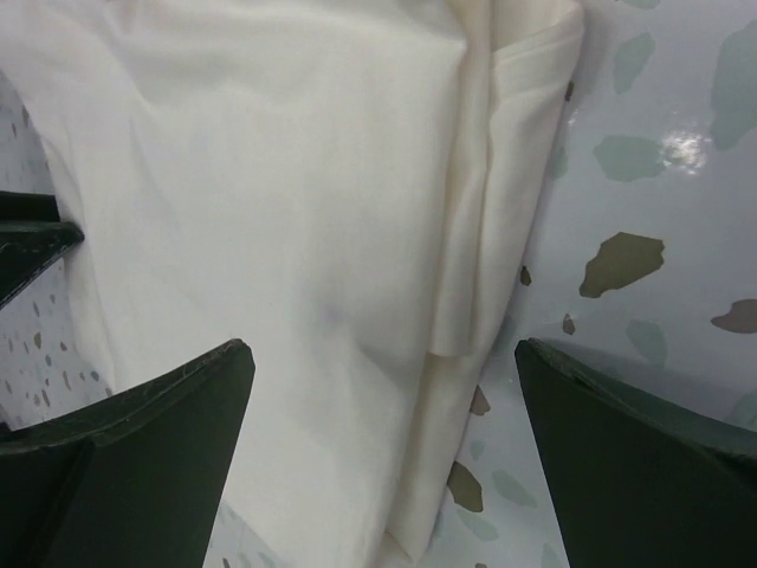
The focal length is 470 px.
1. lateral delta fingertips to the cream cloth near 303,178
2.9 cm to the left
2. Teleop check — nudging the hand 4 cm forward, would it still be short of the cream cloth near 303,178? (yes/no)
Yes
